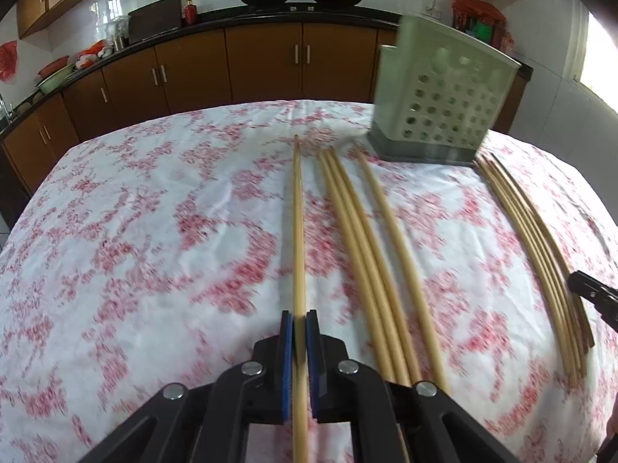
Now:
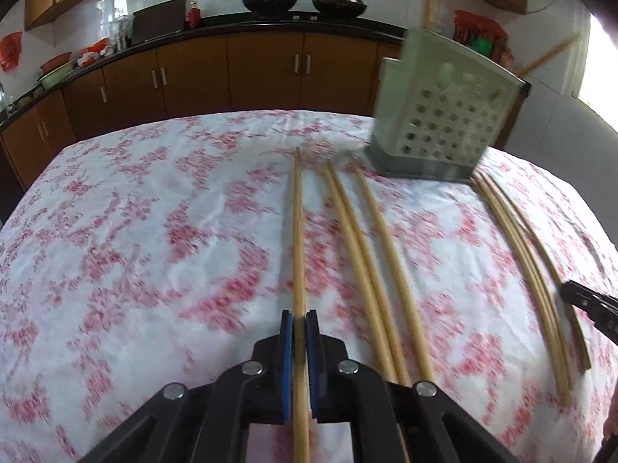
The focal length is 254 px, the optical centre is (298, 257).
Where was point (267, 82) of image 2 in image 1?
[268, 73]
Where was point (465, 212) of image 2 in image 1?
[468, 194]
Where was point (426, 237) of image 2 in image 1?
[430, 218]
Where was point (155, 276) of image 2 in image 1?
[167, 263]
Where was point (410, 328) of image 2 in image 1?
[416, 305]
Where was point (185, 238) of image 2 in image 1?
[195, 226]
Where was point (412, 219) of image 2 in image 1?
[415, 201]
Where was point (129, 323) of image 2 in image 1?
[143, 311]
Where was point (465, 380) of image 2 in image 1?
[472, 357]
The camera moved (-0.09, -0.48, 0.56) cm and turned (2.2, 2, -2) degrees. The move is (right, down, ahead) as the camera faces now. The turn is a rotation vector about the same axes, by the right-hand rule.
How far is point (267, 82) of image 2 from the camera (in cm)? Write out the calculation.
Match in image 1: (268, 73)
Lens distortion: too large to triangulate
Estimated depth ≈ 107.8 cm
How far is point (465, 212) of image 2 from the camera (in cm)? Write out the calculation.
Match in image 1: (468, 194)
Lens distortion: too large to triangulate
Estimated depth ≈ 20.1 cm
